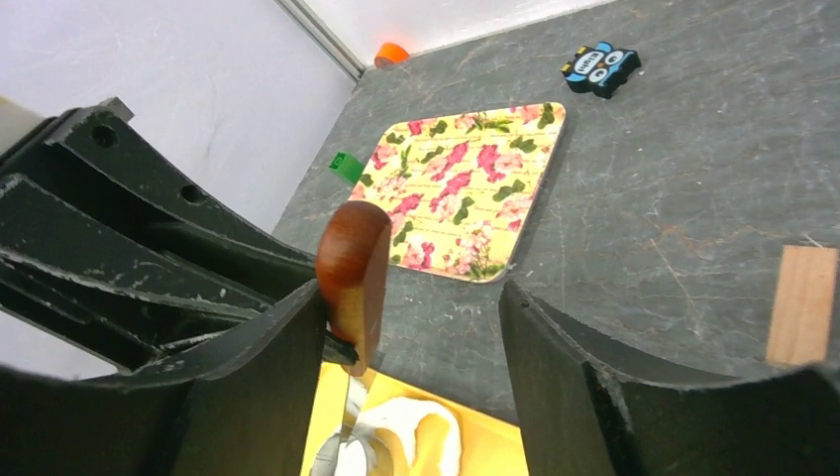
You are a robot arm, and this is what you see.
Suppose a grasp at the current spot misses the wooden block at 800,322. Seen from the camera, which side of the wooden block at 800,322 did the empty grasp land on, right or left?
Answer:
left
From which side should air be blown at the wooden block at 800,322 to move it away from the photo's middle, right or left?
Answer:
left
